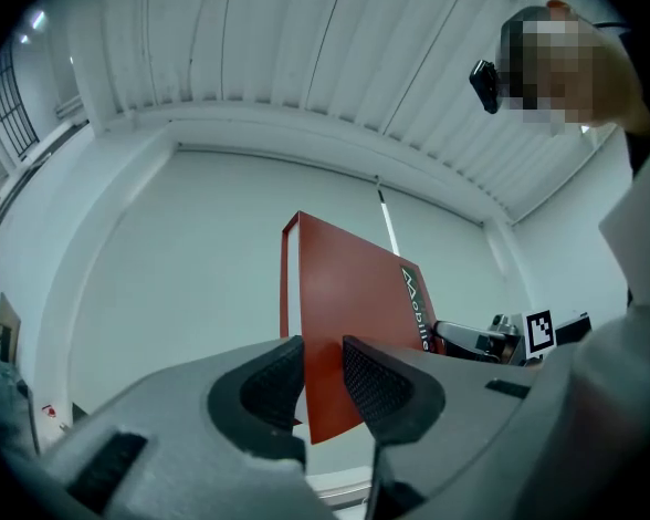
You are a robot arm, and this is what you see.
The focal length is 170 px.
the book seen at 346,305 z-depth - 12.5 cm
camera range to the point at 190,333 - 50.8 cm
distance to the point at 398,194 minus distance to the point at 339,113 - 28.2 cm
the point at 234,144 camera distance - 103.7 cm
